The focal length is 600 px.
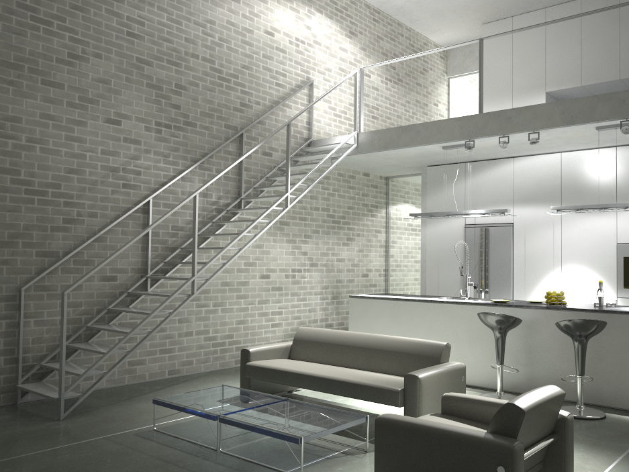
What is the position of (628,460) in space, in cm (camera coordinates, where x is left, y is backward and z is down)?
(-231, -435, 165)

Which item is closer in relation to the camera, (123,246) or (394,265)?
(123,246)

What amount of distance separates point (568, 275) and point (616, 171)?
58.8 inches

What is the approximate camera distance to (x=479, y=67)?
7.44 m

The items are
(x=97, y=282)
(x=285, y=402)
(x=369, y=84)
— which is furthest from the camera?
(x=369, y=84)

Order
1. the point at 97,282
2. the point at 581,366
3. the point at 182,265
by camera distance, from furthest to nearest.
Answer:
the point at 182,265 → the point at 97,282 → the point at 581,366

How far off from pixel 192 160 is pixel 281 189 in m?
1.32

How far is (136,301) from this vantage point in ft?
22.2

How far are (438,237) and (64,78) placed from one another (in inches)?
228

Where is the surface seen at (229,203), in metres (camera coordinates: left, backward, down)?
(1.13, -7.96, -0.43)

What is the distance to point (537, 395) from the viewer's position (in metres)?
3.26

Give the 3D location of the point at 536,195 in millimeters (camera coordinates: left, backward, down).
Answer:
(-3134, -8417, -579)

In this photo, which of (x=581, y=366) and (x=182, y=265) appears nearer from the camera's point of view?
(x=581, y=366)

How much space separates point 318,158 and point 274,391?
3721 millimetres

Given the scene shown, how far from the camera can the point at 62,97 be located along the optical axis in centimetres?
622

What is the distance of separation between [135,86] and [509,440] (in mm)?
5674

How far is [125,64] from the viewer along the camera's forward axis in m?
6.80

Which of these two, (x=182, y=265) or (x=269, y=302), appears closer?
(x=182, y=265)

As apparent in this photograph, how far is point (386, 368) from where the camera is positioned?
5.60 metres

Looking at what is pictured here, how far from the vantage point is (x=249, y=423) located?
13.9 ft

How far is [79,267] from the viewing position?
6.33m

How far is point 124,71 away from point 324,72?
3676 millimetres

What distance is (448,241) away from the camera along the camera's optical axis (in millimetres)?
9267
